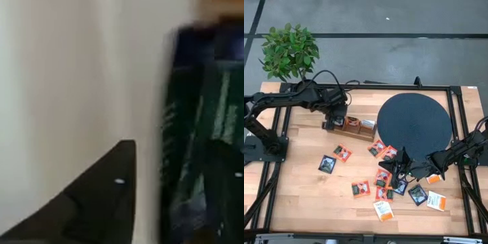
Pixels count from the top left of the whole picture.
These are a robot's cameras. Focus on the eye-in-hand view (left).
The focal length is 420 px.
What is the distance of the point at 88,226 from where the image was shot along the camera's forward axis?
62mm

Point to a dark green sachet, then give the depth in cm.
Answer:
(227, 127), 12.6 cm

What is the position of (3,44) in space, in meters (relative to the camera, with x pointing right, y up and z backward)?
(-0.061, 0.040, -0.213)

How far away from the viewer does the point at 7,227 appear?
0.778 ft

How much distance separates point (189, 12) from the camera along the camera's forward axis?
0.179m

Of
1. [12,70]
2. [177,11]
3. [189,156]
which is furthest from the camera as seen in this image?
[12,70]

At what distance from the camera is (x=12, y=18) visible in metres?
0.208

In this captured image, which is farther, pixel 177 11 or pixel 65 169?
pixel 65 169

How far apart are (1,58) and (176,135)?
13.1 cm

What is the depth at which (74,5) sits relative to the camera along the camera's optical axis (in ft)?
0.641

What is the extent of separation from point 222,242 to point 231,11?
0.237 ft

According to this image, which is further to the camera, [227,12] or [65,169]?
[65,169]

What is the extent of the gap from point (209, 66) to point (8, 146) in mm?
140

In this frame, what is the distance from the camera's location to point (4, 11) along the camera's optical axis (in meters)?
0.208

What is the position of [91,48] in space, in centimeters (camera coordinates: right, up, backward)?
(-1.5, 3.5, -19.8)

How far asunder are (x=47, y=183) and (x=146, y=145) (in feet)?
0.194

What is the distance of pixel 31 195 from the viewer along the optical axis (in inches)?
8.94

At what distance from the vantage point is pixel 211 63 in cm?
11.7
